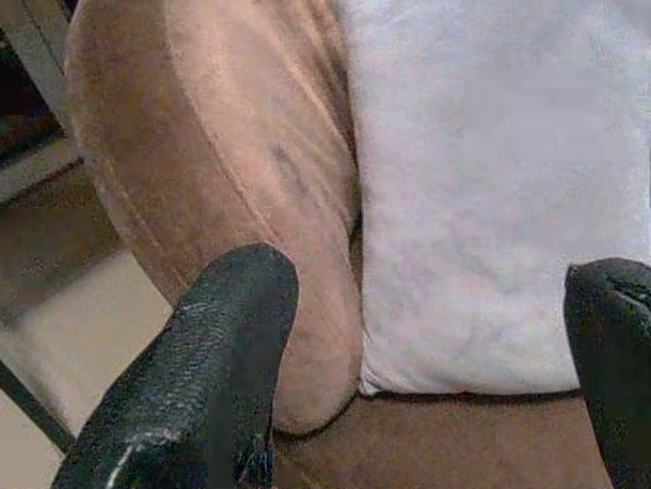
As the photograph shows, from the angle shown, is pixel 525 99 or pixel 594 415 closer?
pixel 594 415

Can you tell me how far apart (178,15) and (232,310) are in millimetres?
483

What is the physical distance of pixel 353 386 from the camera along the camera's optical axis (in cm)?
52.2

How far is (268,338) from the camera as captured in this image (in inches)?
3.46

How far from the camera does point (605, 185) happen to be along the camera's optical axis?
1.424 ft

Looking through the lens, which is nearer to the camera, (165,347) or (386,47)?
(165,347)

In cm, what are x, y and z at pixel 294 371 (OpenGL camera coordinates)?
(-2.2, -9.7, -46.3)

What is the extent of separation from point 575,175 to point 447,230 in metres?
0.106

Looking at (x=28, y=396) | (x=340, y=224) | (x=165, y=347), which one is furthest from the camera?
(x=28, y=396)

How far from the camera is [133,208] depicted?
0.419 m

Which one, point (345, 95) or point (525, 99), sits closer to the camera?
point (525, 99)

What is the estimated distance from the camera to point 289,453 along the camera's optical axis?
0.546 m

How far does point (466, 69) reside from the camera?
1.432 ft

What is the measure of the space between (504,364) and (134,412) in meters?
0.447

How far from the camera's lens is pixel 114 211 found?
42.1cm

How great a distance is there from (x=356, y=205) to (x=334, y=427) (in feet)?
0.702

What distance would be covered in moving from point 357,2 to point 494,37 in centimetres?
11.0

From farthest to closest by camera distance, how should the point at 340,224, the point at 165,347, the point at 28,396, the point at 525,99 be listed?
the point at 28,396 → the point at 340,224 → the point at 525,99 → the point at 165,347

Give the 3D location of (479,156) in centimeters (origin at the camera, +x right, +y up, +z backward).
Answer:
(11.9, 6.8, -44.7)

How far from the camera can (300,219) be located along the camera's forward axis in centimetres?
49.7

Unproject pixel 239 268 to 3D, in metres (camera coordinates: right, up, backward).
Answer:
(-0.013, -0.004, -0.091)

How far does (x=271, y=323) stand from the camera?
90 millimetres
